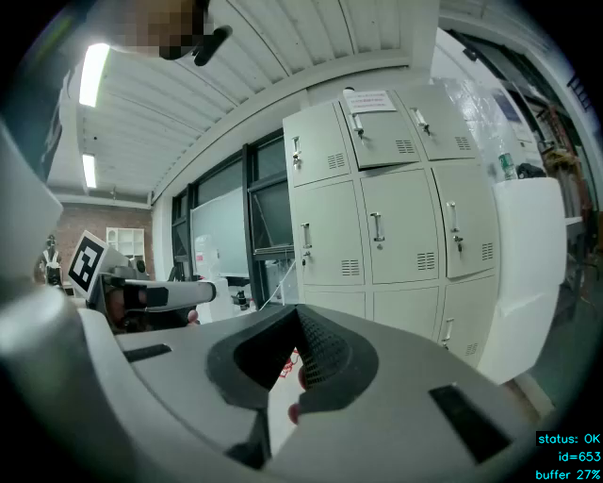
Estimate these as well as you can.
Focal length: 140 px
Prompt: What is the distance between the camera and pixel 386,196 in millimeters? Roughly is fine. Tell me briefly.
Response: Looks like 485 millimeters.

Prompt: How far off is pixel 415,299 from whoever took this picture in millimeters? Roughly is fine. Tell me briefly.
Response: Approximately 433 millimeters.

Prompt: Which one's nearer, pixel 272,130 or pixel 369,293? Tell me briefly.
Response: Pixel 369,293, it seems.

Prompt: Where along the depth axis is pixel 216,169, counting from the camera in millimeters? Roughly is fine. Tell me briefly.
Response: Looks like 2186 millimeters.

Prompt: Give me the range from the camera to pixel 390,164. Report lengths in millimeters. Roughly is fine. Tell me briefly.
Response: About 465 millimeters from the camera.

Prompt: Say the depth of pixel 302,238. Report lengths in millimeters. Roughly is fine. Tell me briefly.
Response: The depth is 626 millimeters.

